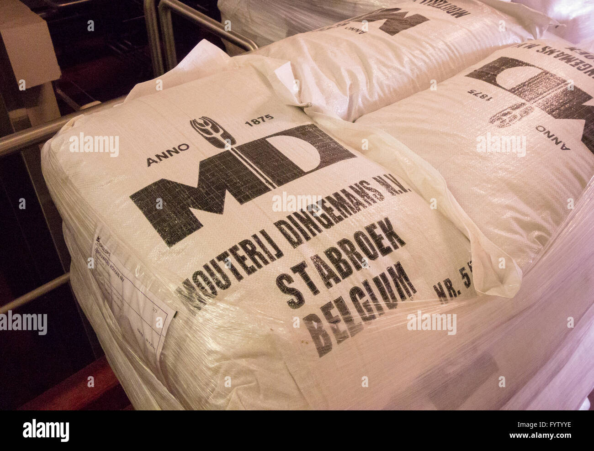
The distance between the lens and the printed shipping label is 84.5cm.
The point at (414,284) appears at a camera distance of 85.0cm.
Of the point at (418,355) and the point at (222,103), the one with the larger depth is the point at (222,103).
The point at (298,140) has a depth from the camera of 95.0cm.
The vector from the printed shipping label seen at (132,302) to the point at (418,355) has a length of 37.5cm.
